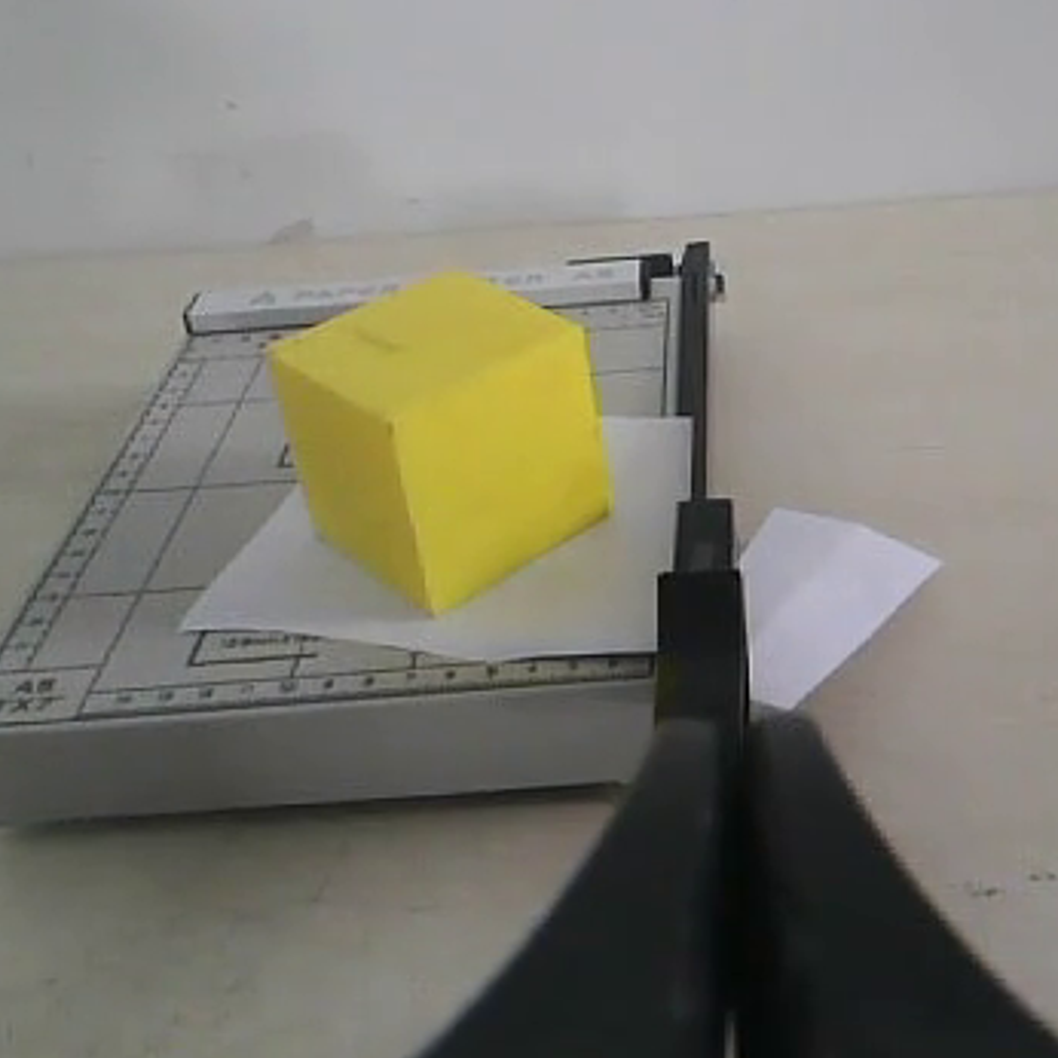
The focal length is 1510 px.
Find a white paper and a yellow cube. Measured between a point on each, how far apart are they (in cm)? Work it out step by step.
White paper: at (827, 579), depth ~ 42.8 cm
Yellow cube: at (438, 411), depth ~ 37.9 cm
Offset in the image plane ~ 11.1 cm
Depth offset = 42.8 - 37.9 = 4.9 cm
Distance = sqrt(offset in the image plane**2 + depth offset**2) = sqrt(11.1**2 + 4.9**2) = 12.1 cm
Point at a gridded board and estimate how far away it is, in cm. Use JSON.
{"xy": [93, 652], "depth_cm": 39.8}
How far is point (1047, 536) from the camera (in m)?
0.470
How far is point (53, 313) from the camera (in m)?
0.660
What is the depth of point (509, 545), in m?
0.408
